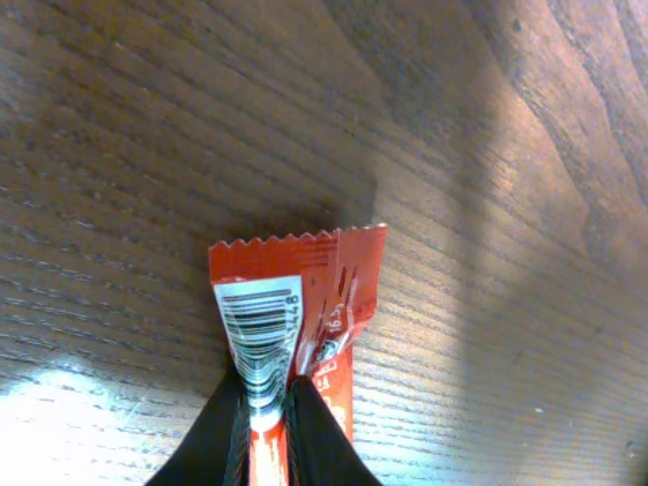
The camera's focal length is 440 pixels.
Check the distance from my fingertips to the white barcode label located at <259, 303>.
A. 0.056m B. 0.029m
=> B
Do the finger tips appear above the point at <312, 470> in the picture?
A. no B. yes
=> B
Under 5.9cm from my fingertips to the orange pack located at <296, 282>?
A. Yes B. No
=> A
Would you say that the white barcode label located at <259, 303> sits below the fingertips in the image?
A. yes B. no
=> B
